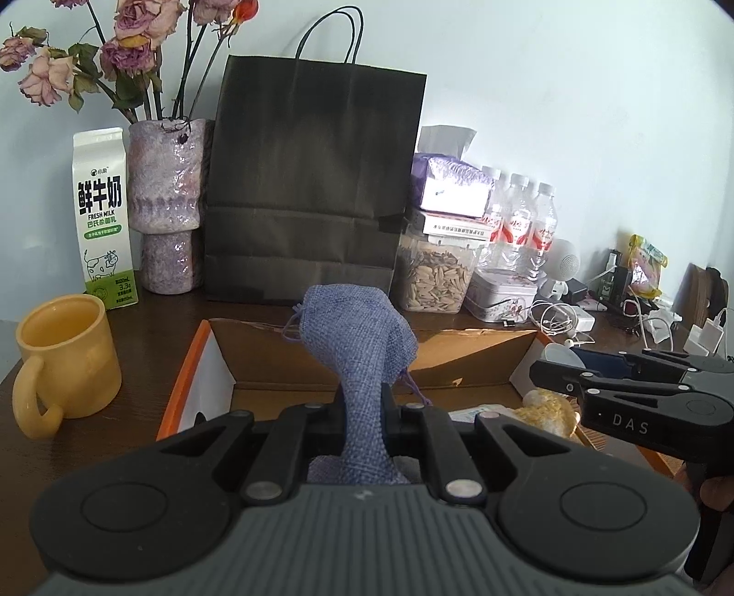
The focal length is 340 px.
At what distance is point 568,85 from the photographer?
467mm

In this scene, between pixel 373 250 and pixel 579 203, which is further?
pixel 579 203

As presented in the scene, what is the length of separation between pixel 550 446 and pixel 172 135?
0.447 meters

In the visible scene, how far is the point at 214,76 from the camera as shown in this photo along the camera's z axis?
1.240 feet

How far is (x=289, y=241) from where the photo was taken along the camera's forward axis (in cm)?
42.9

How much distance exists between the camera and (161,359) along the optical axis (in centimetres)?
30.7

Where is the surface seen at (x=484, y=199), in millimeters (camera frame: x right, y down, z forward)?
(160, -142, 423)

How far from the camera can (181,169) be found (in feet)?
1.162

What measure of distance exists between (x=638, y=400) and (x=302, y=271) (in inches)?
15.77

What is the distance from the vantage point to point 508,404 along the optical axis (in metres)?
0.324

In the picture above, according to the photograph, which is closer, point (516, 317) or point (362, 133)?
point (362, 133)

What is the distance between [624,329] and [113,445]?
83.2cm

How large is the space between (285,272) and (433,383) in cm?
23.9

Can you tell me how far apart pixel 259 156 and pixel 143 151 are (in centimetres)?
15.2

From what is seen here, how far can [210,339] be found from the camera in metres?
0.253

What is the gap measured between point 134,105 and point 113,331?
0.282m

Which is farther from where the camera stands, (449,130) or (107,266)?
(449,130)

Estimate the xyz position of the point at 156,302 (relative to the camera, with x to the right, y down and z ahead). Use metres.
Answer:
(-0.283, -0.005, 0.405)

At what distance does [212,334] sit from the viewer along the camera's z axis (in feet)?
0.844

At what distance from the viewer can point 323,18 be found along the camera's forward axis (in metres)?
0.370

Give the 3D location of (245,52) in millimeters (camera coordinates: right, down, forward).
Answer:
(-176, -375, 381)

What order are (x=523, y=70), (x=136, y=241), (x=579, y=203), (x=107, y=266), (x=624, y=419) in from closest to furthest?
(x=624, y=419)
(x=107, y=266)
(x=136, y=241)
(x=523, y=70)
(x=579, y=203)

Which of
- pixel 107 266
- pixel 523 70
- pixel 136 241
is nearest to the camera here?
pixel 107 266
